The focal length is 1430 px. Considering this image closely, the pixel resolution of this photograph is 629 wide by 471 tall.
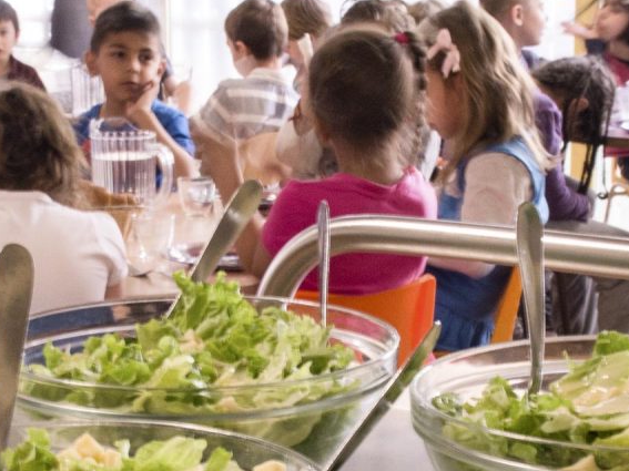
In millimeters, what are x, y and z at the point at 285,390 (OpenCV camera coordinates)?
(-19, 103, 948)

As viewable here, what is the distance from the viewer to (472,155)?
3.36 meters

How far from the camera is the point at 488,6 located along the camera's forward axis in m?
5.11

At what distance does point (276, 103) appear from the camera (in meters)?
4.22

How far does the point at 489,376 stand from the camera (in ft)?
3.34

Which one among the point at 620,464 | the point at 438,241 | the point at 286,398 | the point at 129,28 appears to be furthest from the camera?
the point at 129,28

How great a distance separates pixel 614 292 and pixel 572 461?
11.6ft

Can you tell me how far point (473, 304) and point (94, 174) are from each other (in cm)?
96

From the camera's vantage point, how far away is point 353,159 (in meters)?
2.98

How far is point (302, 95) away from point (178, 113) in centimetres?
47

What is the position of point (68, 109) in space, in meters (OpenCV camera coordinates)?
(-0.93, -0.48, 5.38)

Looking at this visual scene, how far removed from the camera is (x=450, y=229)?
50.2 inches

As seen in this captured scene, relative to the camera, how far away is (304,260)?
1404 mm

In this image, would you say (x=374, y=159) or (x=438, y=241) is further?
(x=374, y=159)

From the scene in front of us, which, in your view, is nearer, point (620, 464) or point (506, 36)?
point (620, 464)

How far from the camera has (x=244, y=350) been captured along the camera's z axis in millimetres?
1017

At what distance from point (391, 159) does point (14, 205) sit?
0.78 m

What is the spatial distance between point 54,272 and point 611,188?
10.9 feet

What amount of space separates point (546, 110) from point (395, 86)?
97 cm

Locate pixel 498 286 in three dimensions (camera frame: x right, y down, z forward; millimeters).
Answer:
(409, 113, 3183)

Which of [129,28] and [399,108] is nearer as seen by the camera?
[399,108]

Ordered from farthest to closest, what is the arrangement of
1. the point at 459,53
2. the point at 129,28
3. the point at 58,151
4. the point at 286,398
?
the point at 129,28
the point at 459,53
the point at 58,151
the point at 286,398

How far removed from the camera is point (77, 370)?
100 centimetres
